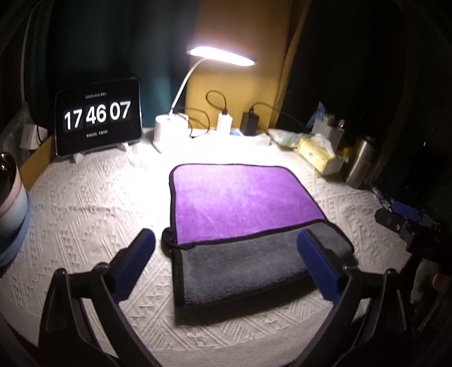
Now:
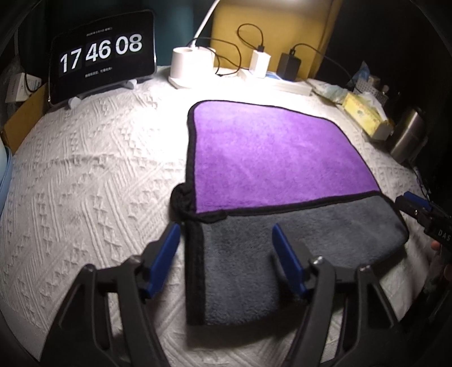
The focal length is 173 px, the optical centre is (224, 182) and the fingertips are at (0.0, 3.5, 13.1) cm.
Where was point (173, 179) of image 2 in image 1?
[163, 224]
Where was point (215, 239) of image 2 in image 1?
[189, 258]
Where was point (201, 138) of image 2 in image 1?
[178, 196]
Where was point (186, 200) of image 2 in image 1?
[171, 237]
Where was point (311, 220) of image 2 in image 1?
[253, 245]
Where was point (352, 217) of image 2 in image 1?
[289, 241]
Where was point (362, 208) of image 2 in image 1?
[300, 234]
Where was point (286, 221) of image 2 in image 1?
[234, 247]
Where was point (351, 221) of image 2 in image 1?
[287, 244]
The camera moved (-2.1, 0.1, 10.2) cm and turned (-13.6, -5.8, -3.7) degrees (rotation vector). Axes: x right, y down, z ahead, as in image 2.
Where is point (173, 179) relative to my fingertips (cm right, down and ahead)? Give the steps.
Same point in image 1: (163, 224)
Lens distortion: small
Corrected for the turn = (163, 224) rotated by (13.6, 5.8, 3.7) degrees = (182, 178)
Parallax in x = 182 − 173 = 9 px, too small to triangulate
Depth ≈ 16.8 cm
Right of the camera = (x − centre x) × depth ÷ focal length = (173 − 224) × 16.8 ÷ 173 = -5.0 cm
Down from the camera = (y − centre y) × depth ÷ focal length = (179 − 182) × 16.8 ÷ 173 = -0.3 cm
From the fingertips = (right, down, depth) − fingertips = (-5.0, -0.3, 16.8) − (0.0, 3.5, 13.1) = (-5.0, -3.8, 3.7) cm
Is that point where the fingertips would close? no
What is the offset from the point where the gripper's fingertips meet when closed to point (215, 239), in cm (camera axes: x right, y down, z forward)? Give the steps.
Same point in image 1: (189, 258)
Lens distortion: too large to triangulate
Depth ≈ 12.7 cm
Right of the camera ≈ -0.7 cm
Down from the camera ≈ 4.4 cm
From the fingertips = (right, down, depth) − fingertips = (-0.7, 4.4, 12.7) − (0.0, 3.5, 13.1) = (-0.7, 0.9, -0.4) cm
Is that point where the fingertips would close? yes
